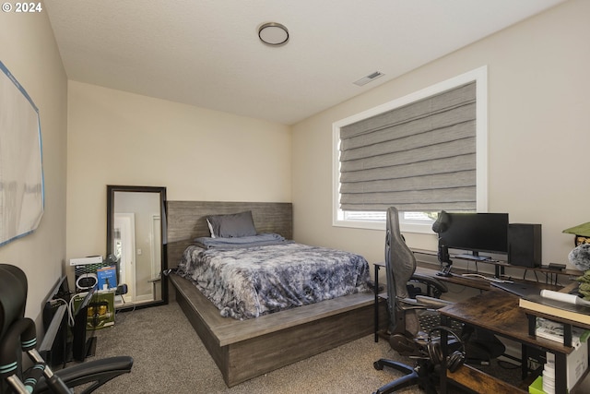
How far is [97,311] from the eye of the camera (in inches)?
110

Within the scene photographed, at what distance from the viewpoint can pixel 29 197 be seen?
4.94 feet

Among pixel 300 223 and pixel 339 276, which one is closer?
pixel 339 276

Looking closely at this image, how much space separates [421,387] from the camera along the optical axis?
1.85 meters

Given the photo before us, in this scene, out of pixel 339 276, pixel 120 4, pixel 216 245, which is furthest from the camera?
pixel 216 245

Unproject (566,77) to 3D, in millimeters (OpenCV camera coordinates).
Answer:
(2002, -877, 2012)

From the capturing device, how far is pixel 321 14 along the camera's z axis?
84.0 inches

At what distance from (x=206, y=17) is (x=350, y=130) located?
7.43 ft

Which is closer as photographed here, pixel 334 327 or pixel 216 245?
pixel 334 327

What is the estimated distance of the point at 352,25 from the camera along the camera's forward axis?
227 centimetres

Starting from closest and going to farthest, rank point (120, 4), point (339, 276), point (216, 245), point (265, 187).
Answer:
point (120, 4)
point (339, 276)
point (216, 245)
point (265, 187)

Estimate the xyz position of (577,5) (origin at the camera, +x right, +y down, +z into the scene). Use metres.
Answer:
(2.04, -1.38, 1.97)

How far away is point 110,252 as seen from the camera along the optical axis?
11.0 feet

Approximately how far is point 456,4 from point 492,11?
324 mm

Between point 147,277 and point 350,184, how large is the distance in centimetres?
297

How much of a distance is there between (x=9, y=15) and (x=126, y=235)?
2634mm

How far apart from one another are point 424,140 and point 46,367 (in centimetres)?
321

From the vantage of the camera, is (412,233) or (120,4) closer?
(120,4)

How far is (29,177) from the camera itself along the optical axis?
1510mm

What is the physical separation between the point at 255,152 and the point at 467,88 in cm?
305

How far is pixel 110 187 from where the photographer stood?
3.38 m

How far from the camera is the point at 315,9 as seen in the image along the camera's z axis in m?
2.09

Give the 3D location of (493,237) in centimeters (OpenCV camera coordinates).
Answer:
(160, 33, 220)
